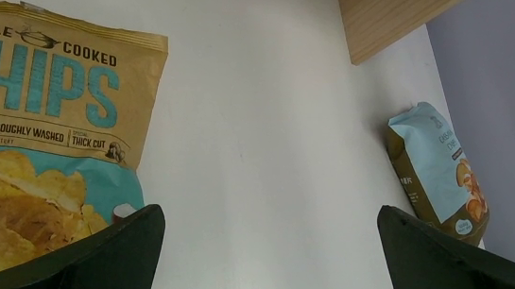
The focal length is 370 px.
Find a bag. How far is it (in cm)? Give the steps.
Pixel: (435, 173)
Edges: (406, 194), (469, 164)
Apparent span = √((469 - 406)² + (194 - 164)²) = 70 px
True span ≈ 11.2 cm
Depth = focal length × true span / apparent span = 370 × 11.2 / 70 = 59.2 cm
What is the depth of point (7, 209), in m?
0.213
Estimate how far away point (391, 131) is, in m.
0.576
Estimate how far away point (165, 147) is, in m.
0.368
